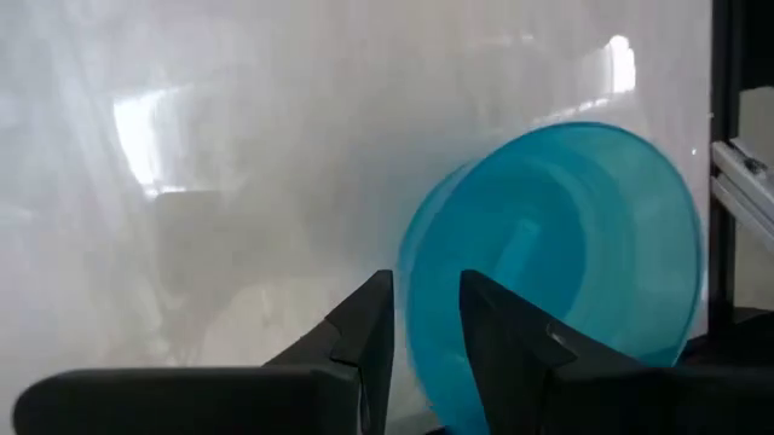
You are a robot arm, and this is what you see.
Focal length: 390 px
Q: The teal bowl at pixel (569,242) — left of the gripper or not? True or false?
A: false
Q: Suppose you drive the end effector forward by 20 mm. Would you still come up short of the teal bowl at pixel (569,242)? True or false?
A: true
